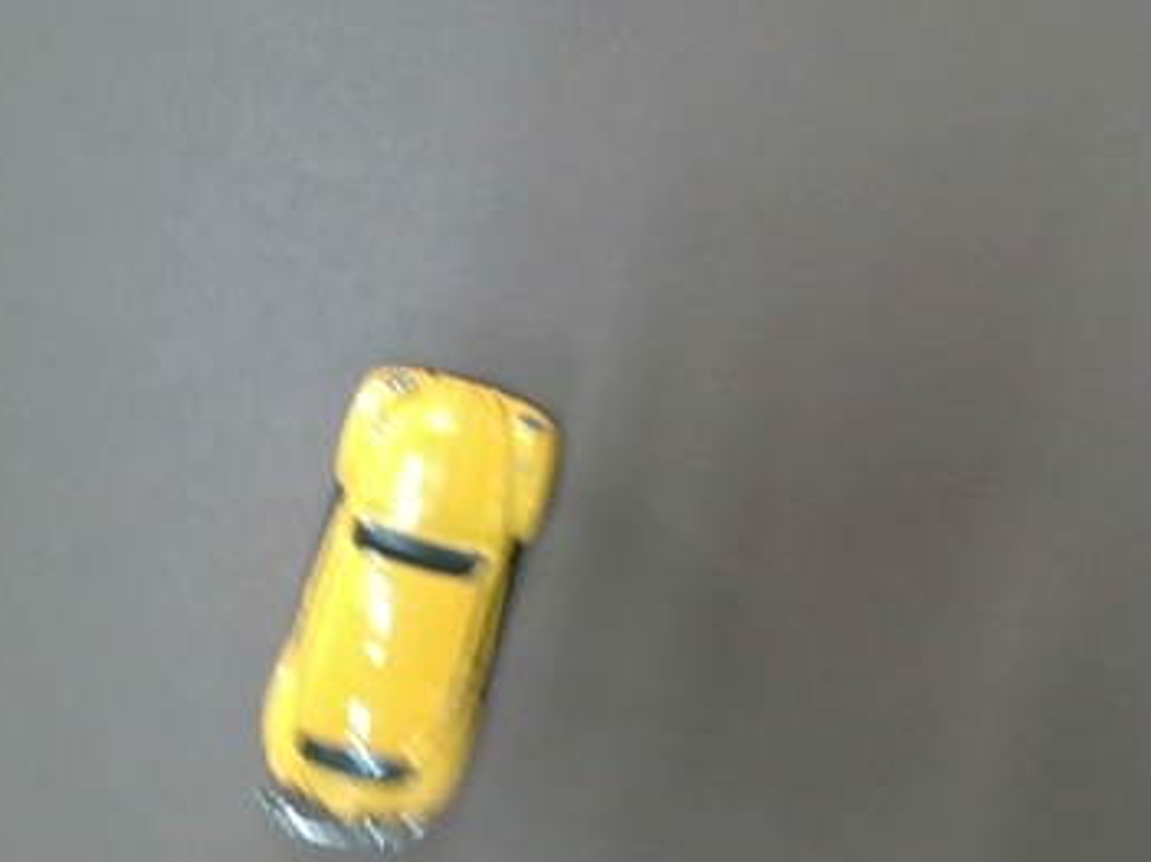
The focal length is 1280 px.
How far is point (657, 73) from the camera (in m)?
0.302
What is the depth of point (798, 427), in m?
0.312
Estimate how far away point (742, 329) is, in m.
0.308
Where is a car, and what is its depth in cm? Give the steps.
Pixel: (401, 614)
Endpoints: (306, 585), (495, 639)
Apparent size = sqrt((495 - 306)^2 + (639 - 585)^2) = 197 px
Real size: about 4.4 cm
Depth = focal length * real size / apparent size = 1280 * 4.4 / 197 = 28.6 cm
